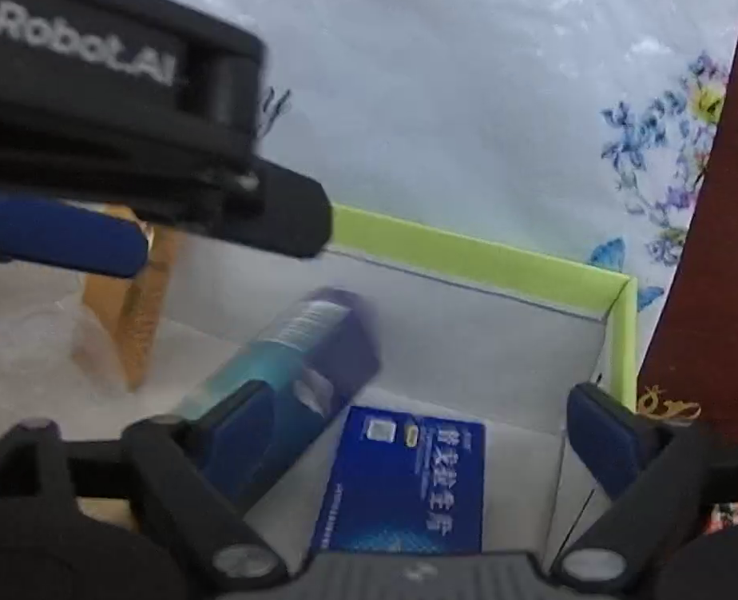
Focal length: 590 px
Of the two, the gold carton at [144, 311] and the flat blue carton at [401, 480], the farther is the gold carton.
